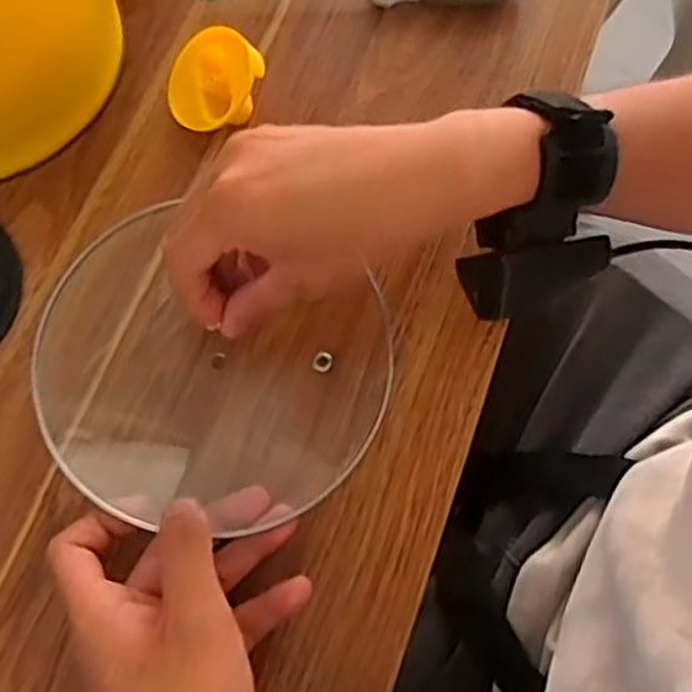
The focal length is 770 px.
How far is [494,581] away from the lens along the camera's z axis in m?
0.488

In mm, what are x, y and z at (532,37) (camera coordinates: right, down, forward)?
(108, -181, 429)

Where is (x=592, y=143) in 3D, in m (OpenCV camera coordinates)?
(0.099, -0.083, 0.301)

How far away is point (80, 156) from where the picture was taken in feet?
1.328

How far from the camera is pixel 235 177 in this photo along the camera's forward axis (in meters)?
0.287

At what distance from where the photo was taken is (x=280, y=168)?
28.7 centimetres

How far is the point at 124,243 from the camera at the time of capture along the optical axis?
373mm

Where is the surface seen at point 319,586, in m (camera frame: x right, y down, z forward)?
(-0.011, 0.103, 0.359)

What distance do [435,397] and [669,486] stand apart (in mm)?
136

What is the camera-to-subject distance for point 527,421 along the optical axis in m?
0.540

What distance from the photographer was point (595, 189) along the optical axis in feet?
1.051

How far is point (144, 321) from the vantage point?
0.379m

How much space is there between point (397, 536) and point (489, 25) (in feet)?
0.926

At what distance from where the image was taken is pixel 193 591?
301 millimetres
